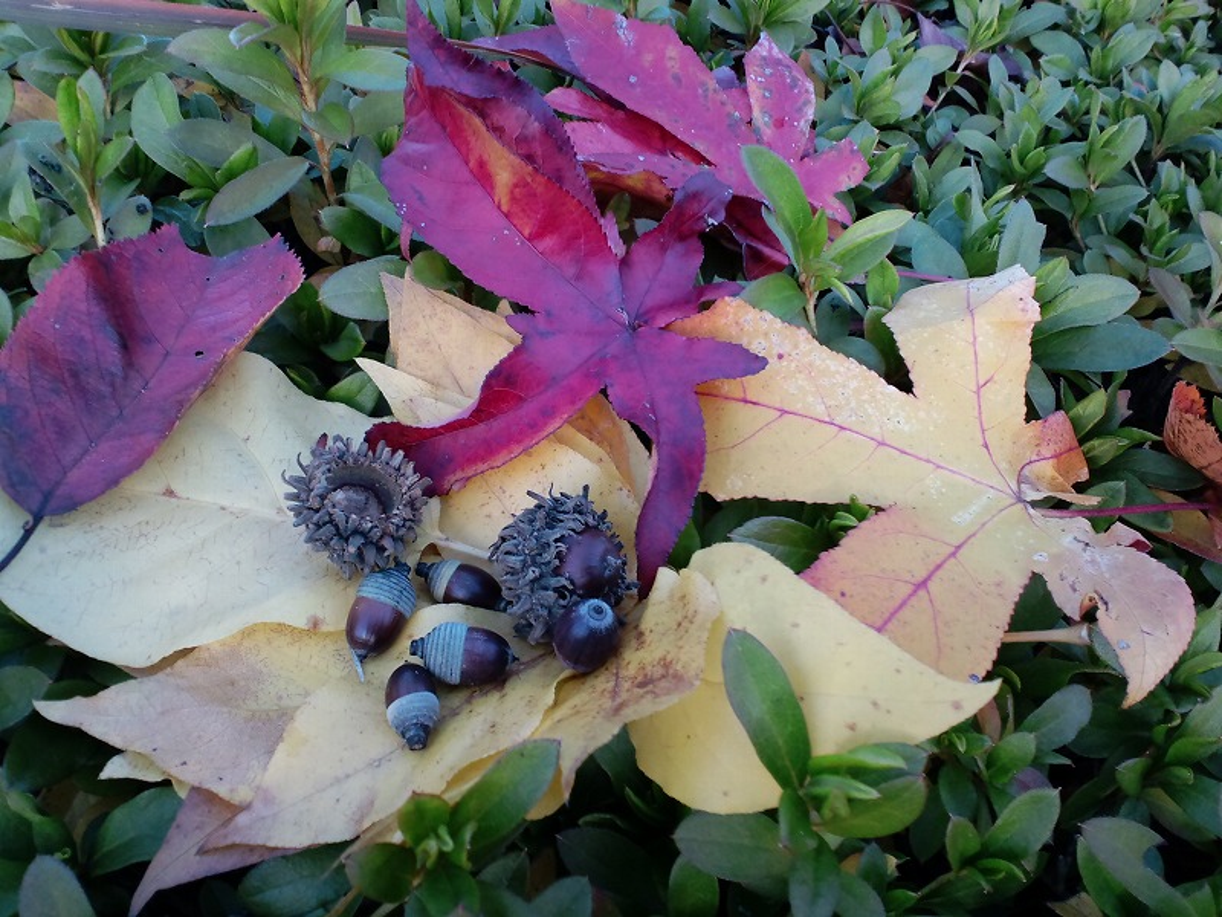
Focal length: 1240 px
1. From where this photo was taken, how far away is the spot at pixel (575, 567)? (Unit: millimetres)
Estimated at 265 mm.
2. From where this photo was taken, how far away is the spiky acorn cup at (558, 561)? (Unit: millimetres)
Estimated at 266 mm.
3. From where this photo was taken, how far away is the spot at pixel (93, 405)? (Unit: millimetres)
Estimated at 283 mm.
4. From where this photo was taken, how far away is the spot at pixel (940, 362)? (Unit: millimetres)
Estimated at 297 mm.
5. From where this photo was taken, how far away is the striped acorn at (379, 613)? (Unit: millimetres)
Estimated at 264 mm.
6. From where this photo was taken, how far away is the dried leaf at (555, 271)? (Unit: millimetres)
Estimated at 294 mm.
